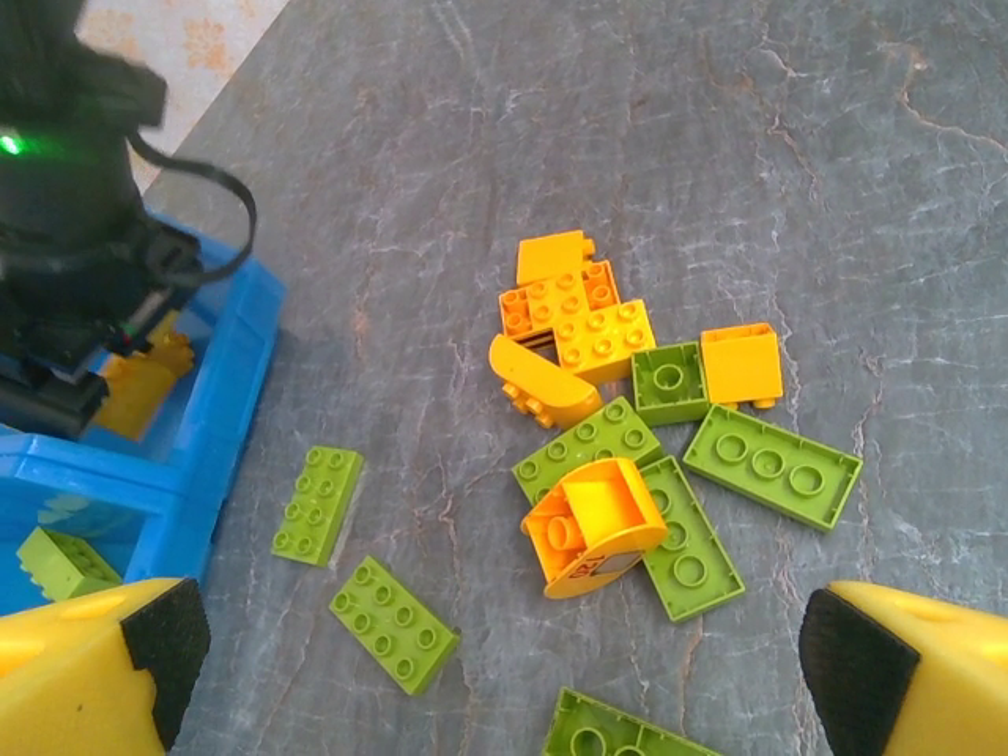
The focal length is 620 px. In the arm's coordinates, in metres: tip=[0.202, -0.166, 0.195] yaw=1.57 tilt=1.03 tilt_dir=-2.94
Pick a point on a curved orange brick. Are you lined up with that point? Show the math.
Curved orange brick: at (589, 523)
Where the gripper would land if lowered vertically: (663, 697)
Error right in the picture: about -0.013 m
Error up in the picture: about 0.057 m
Picture right, in the arm's axes = (cos(yaw), sin(yaw)) = (cos(1.57), sin(1.57)) = (0.001, 1.000)
Picture up, in the arm's axes = (-sin(yaw), cos(yaw)) = (-1.000, 0.001)
Move = error right * picture right + error up * picture up = -0.013 * (0.001, 1.000) + 0.057 * (-1.000, 0.001) = (-0.057, -0.013) m
Target = tip + move = (0.202, -0.166) + (-0.057, -0.013) = (0.145, -0.179) m
Distance to move = sqrt((-0.057)^2 + (-0.013)^2) = 0.058 m
Lined up (within 0.02 m)? 0.058 >= 0.02, so no
